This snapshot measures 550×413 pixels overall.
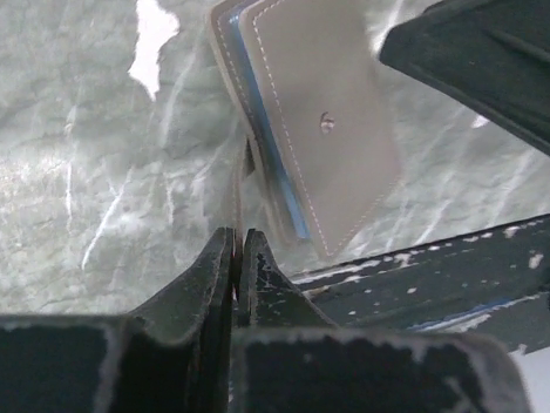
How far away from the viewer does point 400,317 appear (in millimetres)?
293

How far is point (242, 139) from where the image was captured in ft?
0.662

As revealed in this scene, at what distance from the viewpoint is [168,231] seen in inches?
8.25

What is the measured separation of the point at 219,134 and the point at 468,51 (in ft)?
0.335

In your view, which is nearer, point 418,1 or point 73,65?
point 73,65

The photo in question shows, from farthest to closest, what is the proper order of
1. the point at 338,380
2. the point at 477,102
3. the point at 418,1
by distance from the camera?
the point at 418,1, the point at 477,102, the point at 338,380

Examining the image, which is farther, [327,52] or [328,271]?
[328,271]

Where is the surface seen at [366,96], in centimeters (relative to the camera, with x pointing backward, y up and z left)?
(-20.2, 4.8, -4.0)

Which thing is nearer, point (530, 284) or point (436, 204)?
point (436, 204)

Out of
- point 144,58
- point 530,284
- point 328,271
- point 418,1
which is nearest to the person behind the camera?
point 144,58

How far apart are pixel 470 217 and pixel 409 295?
0.060 m

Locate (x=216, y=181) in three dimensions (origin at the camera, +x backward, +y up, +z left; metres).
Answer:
(-0.207, 0.011, 0.027)

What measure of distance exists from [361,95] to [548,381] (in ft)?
1.134

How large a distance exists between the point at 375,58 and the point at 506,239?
0.534 ft

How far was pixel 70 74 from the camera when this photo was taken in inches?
6.54

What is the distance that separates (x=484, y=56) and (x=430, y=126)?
95 millimetres

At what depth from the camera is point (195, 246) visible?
21.8 cm

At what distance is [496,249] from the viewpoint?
0.299 m

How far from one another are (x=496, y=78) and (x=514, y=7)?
0.070 ft

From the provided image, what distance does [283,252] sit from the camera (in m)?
0.238

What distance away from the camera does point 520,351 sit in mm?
358

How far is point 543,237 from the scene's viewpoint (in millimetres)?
313

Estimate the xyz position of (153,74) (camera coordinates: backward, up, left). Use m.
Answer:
(-0.177, 0.052, 0.048)
